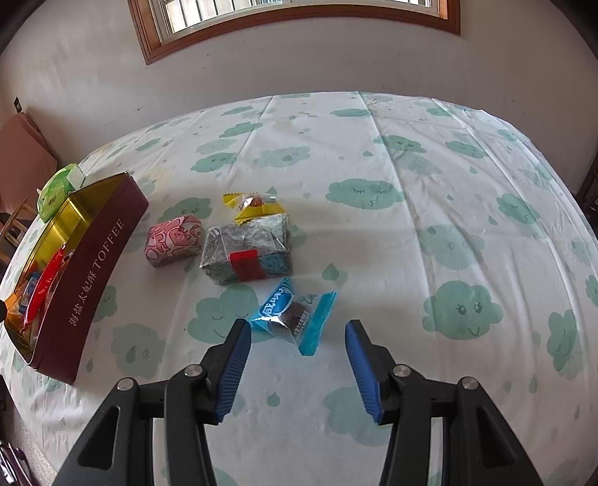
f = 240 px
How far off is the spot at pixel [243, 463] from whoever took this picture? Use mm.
roughly 88 mm
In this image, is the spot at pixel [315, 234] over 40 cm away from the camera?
no
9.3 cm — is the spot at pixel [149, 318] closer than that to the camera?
no
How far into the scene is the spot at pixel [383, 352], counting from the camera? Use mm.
roughly 83 mm
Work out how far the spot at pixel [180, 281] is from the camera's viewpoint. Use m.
roughly 0.17 m
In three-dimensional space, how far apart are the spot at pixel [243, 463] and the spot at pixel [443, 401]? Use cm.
roughly 11 cm
